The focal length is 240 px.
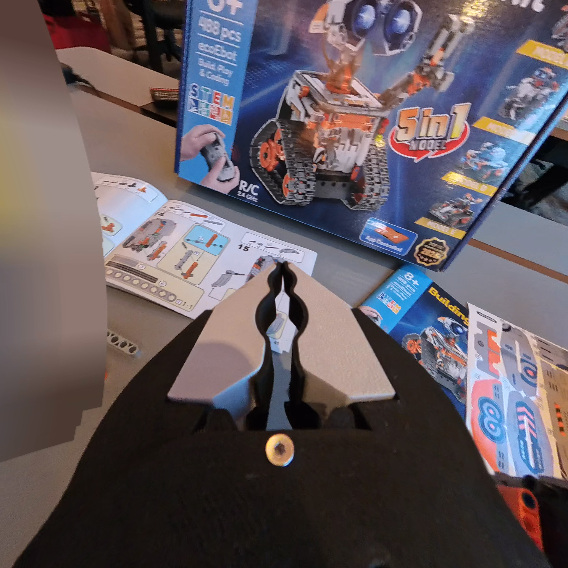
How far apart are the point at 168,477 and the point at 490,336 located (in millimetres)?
308

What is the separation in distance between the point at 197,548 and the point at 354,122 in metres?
0.268

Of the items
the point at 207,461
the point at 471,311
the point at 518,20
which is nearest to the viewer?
the point at 207,461

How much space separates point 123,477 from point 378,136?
0.266 metres

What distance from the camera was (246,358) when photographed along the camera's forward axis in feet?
0.246

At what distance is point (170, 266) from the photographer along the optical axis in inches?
8.71

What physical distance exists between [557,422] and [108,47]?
3435 mm

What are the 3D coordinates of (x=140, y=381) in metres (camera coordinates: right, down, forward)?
(-0.041, 0.028, 0.069)

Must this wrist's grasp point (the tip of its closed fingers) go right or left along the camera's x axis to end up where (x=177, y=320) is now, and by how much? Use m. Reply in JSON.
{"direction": "left", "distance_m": 0.087}

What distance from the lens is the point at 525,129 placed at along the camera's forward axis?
19.1cm

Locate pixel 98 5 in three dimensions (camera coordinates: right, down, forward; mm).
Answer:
(-1915, -2870, 2458)

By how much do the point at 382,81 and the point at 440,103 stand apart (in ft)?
0.168

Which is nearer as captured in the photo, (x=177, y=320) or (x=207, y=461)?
(x=207, y=461)

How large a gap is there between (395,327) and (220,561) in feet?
0.735

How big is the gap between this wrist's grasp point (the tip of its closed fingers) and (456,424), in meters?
0.115

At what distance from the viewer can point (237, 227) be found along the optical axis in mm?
272

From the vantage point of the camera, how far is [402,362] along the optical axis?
7.4 cm

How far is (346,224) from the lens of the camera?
25.6 cm

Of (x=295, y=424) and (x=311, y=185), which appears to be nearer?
(x=295, y=424)

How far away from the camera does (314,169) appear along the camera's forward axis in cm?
23.8

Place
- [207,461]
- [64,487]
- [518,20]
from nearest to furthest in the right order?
[207,461] < [64,487] < [518,20]

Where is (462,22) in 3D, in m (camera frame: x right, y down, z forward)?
(0.131, -0.191, 0.174)

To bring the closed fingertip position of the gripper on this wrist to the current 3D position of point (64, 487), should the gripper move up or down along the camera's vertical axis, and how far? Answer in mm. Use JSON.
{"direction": "down", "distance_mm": 126}

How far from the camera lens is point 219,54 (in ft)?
0.710

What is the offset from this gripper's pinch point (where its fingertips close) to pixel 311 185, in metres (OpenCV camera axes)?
(0.030, -0.089, 0.093)

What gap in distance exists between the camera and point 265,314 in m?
0.103

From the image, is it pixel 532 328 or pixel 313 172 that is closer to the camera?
pixel 313 172
